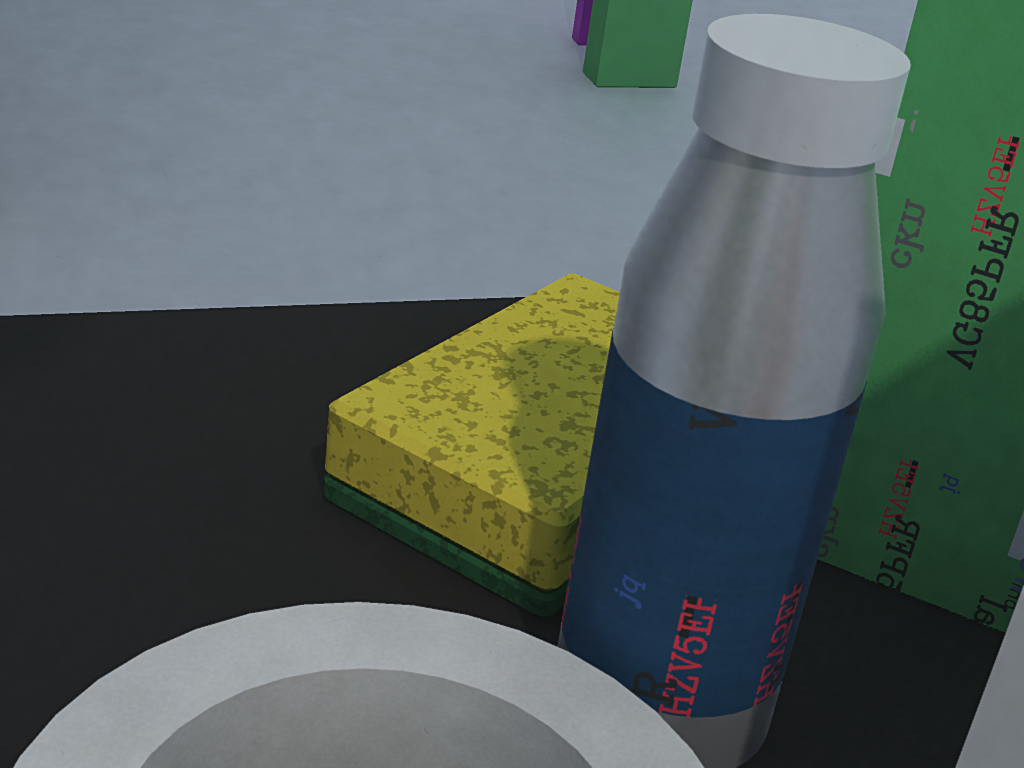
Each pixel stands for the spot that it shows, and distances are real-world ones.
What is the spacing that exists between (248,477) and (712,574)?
127 millimetres

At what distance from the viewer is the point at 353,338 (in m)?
0.387

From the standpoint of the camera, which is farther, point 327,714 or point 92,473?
point 92,473

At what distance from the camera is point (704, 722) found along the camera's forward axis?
10.10 inches

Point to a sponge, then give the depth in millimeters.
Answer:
[484, 442], 304 millimeters

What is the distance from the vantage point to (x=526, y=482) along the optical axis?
293 mm

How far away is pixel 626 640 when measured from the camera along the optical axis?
0.252 metres

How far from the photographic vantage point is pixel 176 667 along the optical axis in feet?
0.780

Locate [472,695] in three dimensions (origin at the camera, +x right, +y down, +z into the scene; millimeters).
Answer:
(-7, 52, 243)

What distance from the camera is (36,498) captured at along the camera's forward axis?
311 mm

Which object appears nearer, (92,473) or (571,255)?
(92,473)

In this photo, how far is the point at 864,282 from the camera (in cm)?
22.2

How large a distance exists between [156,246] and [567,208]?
608 millimetres

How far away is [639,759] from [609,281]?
1.754 meters

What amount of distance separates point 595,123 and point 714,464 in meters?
2.307

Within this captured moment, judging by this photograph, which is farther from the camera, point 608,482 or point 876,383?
point 876,383

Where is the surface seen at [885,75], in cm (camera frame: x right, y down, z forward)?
(5.3, -4.4, 20.8)

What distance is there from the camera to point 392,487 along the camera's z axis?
308 mm
